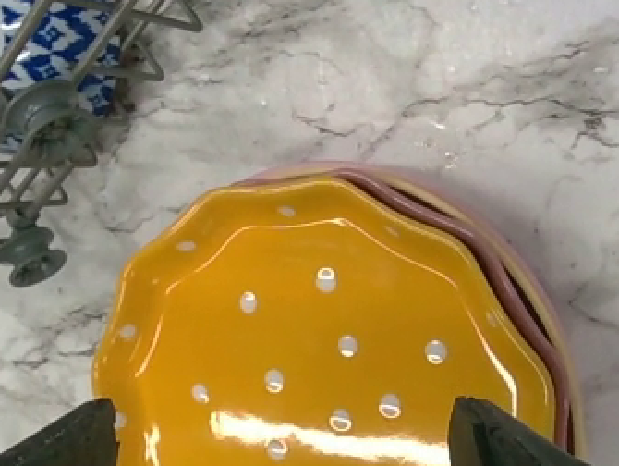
**Question:** Find the distance between the orange plate at x=327, y=465 and the camera. Roughly is fine.
**Answer:** 28 cm

**Question:** Measure pixel x=420, y=52 to the orange plate at x=327, y=465, straight line. Roughly is fine.
**Answer:** 16 cm

**Question:** Tell me the distance from the viewpoint to pixel x=420, y=52. Roughly is fine.
**Answer:** 29 cm

**Question:** camera to pixel x=28, y=204 distance pls
Roughly is fine.
**Answer:** 35 cm

